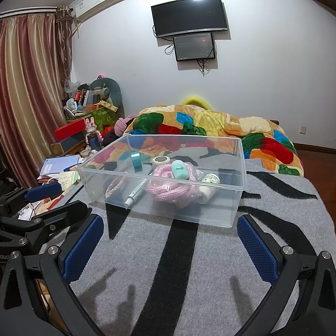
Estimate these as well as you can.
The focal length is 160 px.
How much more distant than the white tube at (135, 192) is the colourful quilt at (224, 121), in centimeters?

The front-to-back separation from the white tube at (135, 192) back to the colourful quilt at (224, 121) is 57.5 cm.

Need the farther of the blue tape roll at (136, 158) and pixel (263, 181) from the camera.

Of the blue tape roll at (136, 158) and pixel (263, 181), the camera is farther from the blue tape roll at (136, 158).

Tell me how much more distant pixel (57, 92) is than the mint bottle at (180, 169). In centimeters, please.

How much farther pixel (57, 92) is than the mint bottle at (180, 169) from the camera: 121.6 cm.

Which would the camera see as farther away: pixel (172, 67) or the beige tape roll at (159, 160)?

Of pixel (172, 67) and the beige tape roll at (159, 160), the one with the larger depth is pixel (172, 67).

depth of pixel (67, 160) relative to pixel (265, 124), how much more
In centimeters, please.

How much farther pixel (67, 160) is than pixel (265, 124) from the camera: 15.3 cm.

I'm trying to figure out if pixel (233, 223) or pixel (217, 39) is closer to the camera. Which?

Weighing pixel (233, 223) against pixel (217, 39) for camera distance, the nearer is pixel (233, 223).

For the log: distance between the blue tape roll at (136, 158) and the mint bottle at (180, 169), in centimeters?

The estimated distance from the mint bottle at (180, 169) to the blue tape roll at (136, 158) is 13.2 cm.

